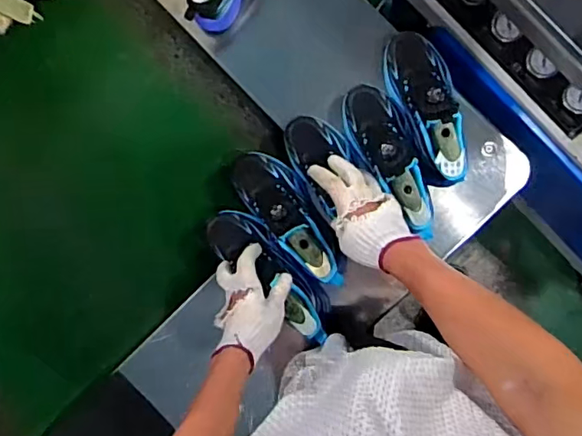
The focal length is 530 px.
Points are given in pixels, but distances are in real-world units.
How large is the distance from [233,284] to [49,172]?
19.60 inches

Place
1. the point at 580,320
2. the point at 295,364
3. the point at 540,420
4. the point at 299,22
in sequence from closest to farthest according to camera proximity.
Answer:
the point at 540,420
the point at 295,364
the point at 299,22
the point at 580,320

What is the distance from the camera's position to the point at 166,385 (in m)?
0.843

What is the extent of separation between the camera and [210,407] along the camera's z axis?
592mm

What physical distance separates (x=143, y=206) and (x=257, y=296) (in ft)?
1.251

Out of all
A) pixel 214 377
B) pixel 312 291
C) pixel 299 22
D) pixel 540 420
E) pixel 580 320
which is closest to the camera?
pixel 540 420

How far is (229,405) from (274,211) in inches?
10.27

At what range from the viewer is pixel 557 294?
144.3 cm

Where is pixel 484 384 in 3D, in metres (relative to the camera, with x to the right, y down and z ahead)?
(0.186, 0.160, 0.509)

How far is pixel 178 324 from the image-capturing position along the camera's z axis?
85.4cm

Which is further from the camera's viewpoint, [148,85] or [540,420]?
[148,85]

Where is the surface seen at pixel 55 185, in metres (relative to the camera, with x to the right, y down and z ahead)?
(-0.448, -0.062, 1.006)

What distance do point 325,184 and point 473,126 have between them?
277 millimetres

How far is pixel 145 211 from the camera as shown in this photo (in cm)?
97.3

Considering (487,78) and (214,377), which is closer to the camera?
(214,377)

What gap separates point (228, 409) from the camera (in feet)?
1.999

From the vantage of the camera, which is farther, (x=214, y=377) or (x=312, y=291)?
(x=312, y=291)

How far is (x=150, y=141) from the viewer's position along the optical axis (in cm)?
96.1

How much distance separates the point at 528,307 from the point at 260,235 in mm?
993

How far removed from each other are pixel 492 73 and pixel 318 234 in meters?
0.443

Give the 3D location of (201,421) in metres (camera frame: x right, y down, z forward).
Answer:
(-0.099, 0.223, 0.581)

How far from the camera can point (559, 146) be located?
35.22 inches

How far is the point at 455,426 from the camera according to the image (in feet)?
1.462
